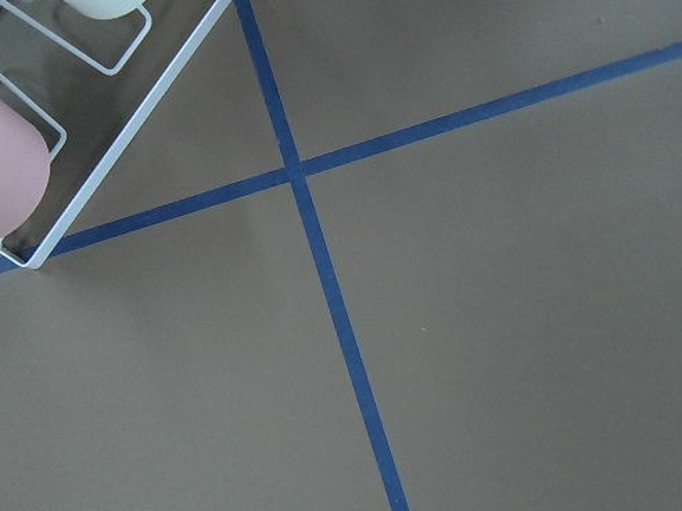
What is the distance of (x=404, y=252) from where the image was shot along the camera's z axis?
0.421 m

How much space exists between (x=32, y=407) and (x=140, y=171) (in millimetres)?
173

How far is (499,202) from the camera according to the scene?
42.1cm

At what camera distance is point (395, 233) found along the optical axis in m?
0.422

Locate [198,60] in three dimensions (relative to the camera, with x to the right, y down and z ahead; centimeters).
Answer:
(-9.6, -13.2, 44.1)

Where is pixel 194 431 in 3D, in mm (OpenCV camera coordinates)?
(-95, 115, 414)

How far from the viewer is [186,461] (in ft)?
1.353

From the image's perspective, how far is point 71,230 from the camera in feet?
1.422

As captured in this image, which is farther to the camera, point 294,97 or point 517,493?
point 294,97

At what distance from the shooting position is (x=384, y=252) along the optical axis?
1.382 feet

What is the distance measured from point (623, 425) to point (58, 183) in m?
0.400

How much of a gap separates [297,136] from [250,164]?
3.6cm

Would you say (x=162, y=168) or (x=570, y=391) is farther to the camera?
(x=162, y=168)

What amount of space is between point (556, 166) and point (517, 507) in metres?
0.219

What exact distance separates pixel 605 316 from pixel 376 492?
183 mm

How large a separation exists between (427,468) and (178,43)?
0.326m

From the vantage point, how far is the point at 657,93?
0.425 metres

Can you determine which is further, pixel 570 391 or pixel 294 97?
pixel 294 97

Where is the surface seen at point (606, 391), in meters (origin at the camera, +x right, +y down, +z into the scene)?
(0.167, 0.086, 0.405)

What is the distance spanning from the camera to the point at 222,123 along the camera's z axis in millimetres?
436

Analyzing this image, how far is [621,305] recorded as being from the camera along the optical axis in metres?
0.411
